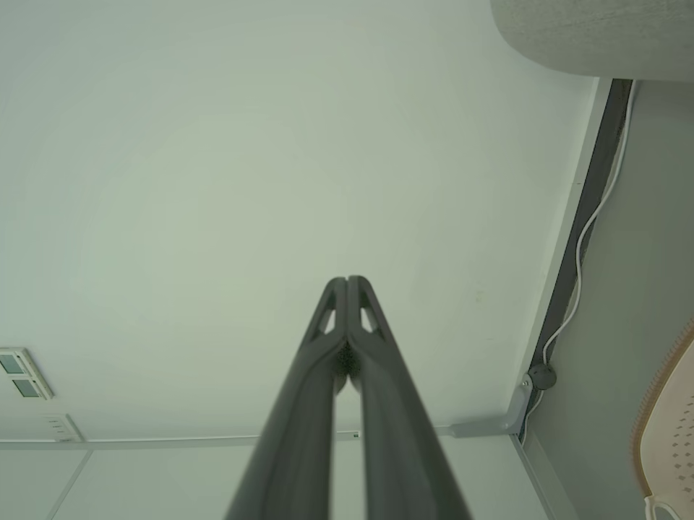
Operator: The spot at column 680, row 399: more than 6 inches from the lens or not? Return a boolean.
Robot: true
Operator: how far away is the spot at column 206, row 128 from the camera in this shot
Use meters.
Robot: It's 0.521 meters away.
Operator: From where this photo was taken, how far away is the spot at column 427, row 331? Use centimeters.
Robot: Its depth is about 73.2 centimeters.
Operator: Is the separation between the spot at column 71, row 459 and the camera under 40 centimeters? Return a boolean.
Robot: false
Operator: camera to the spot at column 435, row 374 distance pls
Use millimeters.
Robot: Its depth is about 786 millimeters.
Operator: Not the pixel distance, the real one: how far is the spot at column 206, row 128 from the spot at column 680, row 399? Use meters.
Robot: Somewhere around 0.660 meters.
